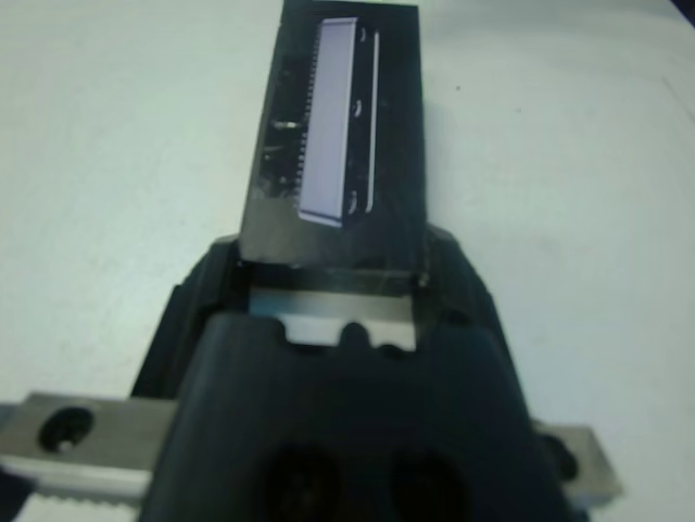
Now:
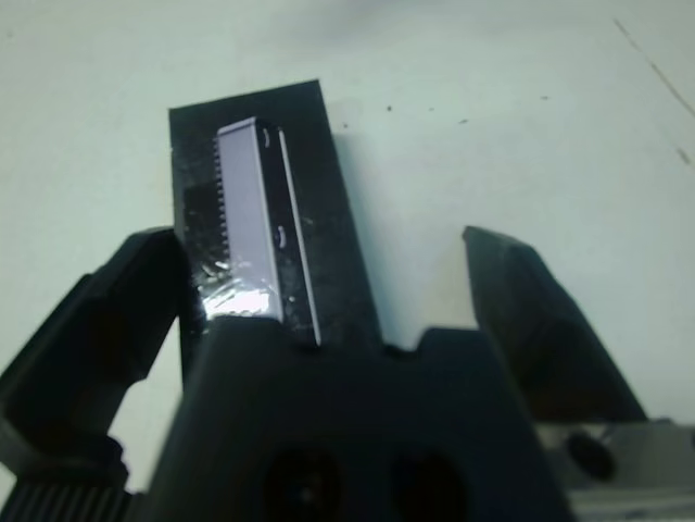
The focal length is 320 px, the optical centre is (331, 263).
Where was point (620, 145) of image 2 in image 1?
[659, 165]
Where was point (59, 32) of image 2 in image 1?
out of view
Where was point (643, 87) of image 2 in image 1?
[684, 131]
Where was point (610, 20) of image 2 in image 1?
[662, 79]
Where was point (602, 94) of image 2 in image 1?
[647, 126]
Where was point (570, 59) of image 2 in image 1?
[623, 96]
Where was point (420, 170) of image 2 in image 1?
[478, 140]
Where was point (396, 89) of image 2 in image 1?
[468, 81]
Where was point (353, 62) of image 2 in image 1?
[435, 56]
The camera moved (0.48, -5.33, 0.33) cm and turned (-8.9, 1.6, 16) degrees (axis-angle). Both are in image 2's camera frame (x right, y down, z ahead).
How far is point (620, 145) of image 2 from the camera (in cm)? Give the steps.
Match in image 1: (659, 165)
Lens distortion: too large to triangulate
Depth by eye: about 12.4 cm
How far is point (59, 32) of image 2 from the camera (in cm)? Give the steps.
Match in image 1: out of view, so can't triangulate
Depth by eye: about 17.9 cm
